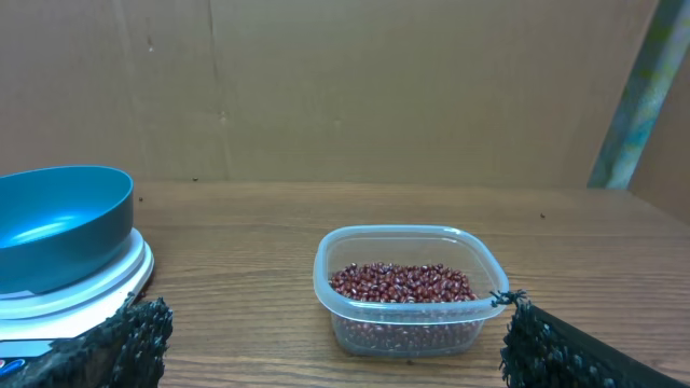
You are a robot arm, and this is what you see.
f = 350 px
Q: Closer to the jaws, the white scale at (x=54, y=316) or is it the blue bowl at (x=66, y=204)?
A: The white scale
